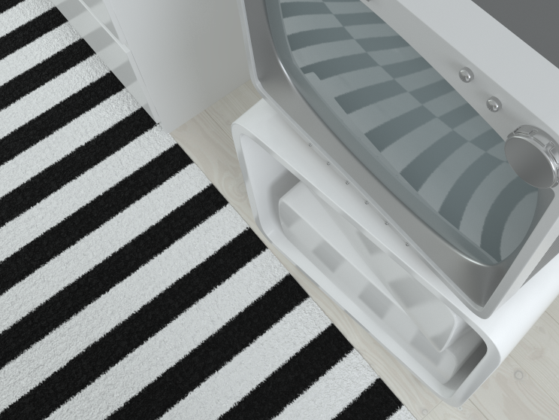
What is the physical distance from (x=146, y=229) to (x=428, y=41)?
971mm

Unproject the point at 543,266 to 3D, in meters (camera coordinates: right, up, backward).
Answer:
(0.28, -0.06, -0.70)

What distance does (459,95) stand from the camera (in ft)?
1.69

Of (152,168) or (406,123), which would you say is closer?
(406,123)

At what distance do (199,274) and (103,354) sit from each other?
8.8 inches

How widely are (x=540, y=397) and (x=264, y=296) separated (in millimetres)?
522

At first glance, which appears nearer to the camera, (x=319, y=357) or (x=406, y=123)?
(x=406, y=123)

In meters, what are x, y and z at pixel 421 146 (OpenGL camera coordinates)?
(0.13, 0.06, -0.60)

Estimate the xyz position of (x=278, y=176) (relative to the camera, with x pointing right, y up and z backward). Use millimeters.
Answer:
(-2, 56, -1105)

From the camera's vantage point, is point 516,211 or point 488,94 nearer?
point 488,94

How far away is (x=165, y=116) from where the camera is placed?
4.58ft

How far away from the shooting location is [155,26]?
3.90 feet

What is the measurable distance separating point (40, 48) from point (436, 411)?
118 cm

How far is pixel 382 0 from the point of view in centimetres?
48

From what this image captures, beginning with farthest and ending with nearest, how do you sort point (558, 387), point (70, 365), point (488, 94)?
point (70, 365), point (558, 387), point (488, 94)

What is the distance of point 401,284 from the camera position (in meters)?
0.89

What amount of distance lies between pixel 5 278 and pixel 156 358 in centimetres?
35

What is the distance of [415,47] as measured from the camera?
485 mm

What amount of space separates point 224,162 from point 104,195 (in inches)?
9.9

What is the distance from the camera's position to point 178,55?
4.21 ft

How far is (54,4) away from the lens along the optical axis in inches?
61.2

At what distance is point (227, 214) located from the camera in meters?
1.35

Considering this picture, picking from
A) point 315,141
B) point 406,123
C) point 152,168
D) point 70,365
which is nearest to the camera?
point 406,123
